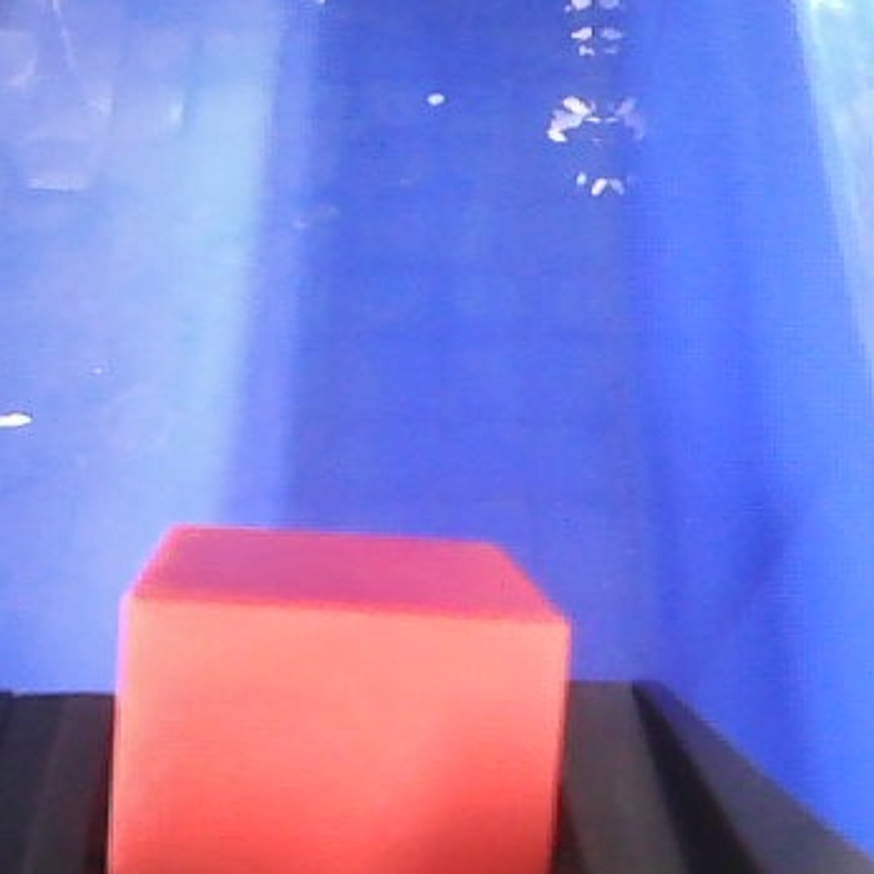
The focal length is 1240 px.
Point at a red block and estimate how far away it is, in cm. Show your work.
Position in the image: (346, 703)
Endpoints: (116, 770), (555, 799)
Span in pixels = √((555 − 116)² + (799 − 770)²) = 440 px
Real span ≈ 3.2 cm
Distance from the camera = focal length × real span ÷ span in pixels = 1240 × 3.2 ÷ 440 = 9.0 cm
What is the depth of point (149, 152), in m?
0.47
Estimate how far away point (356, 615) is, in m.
0.09
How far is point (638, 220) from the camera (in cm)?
43.1
